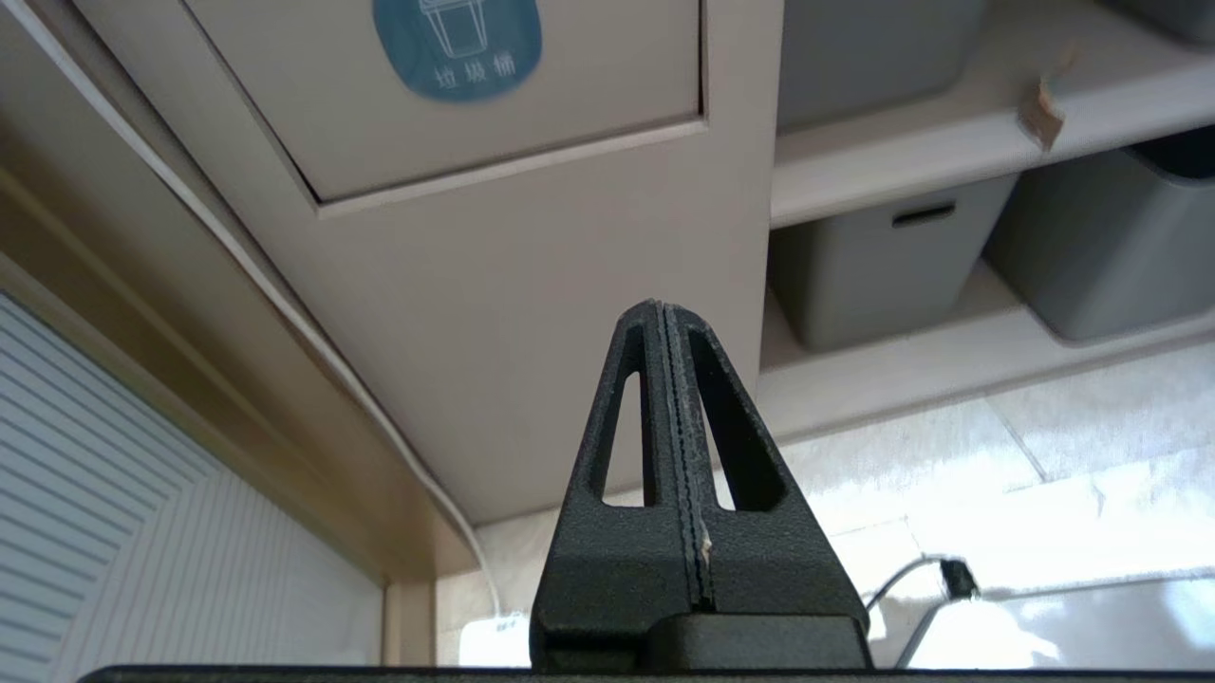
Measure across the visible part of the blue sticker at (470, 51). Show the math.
Real span ≈ 9.7 cm
Edge pixels: (385, 51), (540, 51)
Apparent span = 540 - 385 = 155 px
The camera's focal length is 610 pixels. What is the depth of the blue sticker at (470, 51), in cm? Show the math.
Depth = focal length * real span / apparent span = 610 * 9.7 / 155 = 38.2 cm
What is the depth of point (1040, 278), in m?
0.897
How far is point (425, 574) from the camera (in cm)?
83.6
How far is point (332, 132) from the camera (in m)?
0.419
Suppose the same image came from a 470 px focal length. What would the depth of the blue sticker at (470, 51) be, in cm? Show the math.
Depth = focal length * real span / apparent span = 470 * 9.7 / 155 = 29.4 cm
